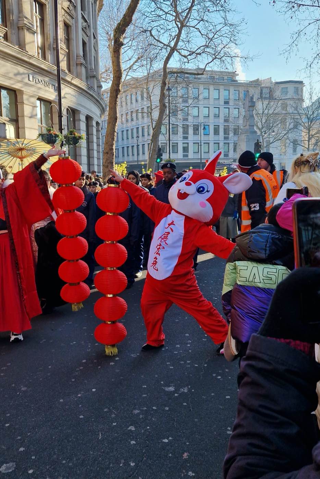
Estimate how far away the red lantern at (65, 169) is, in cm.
396.9
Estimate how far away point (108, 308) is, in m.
3.863
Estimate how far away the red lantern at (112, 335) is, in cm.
389.6
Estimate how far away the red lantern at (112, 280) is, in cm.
386.5
